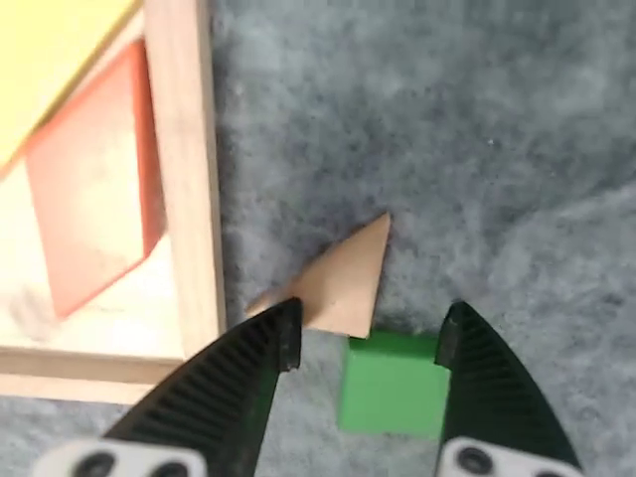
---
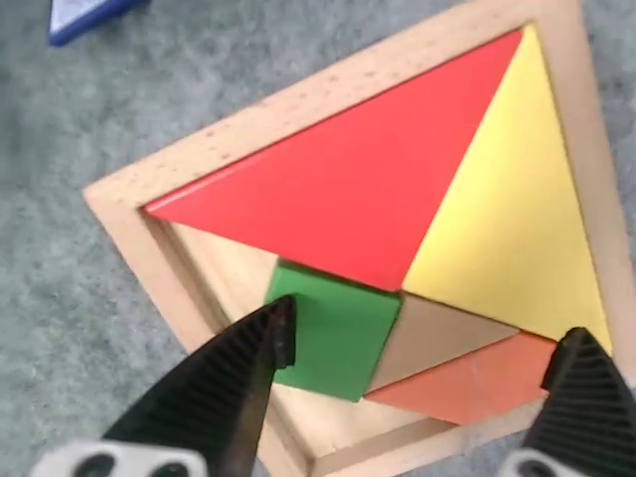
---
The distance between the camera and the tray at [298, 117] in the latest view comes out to 10.4 centimeters.
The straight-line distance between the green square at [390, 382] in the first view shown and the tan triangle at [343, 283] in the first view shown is 3.4 centimeters.
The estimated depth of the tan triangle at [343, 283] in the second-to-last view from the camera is 11.6 centimeters.
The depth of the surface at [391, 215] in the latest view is 11.5 centimeters.
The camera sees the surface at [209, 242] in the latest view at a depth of 12.3 centimeters.
